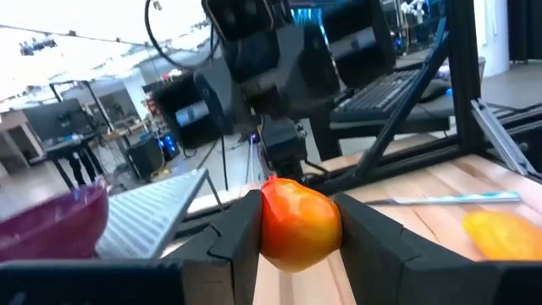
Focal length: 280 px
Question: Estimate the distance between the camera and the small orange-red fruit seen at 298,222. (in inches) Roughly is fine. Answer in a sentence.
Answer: The distance from the camera to the small orange-red fruit seen at 298,222 is 3 inches.

